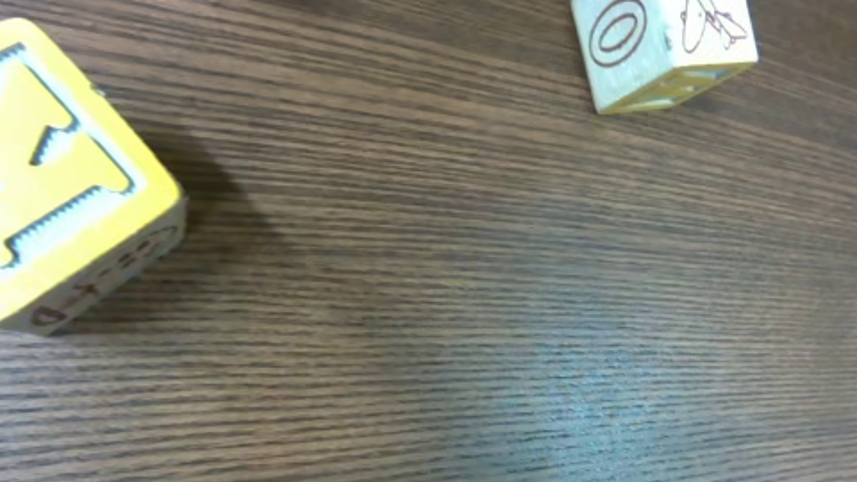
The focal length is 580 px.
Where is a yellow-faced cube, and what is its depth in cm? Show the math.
Pixel: (665, 47)
Edge pixels: (584, 58), (755, 40)
Apparent size = √((755 - 584)² + (58 - 40)²) = 172 px
Physical size ≈ 4.1 cm
Distance = focal length × physical size / apparent size = 580 × 4.1 / 172 = 13.8 cm
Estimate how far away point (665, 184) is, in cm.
16.6
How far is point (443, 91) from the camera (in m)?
0.136
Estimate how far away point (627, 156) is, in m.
0.160
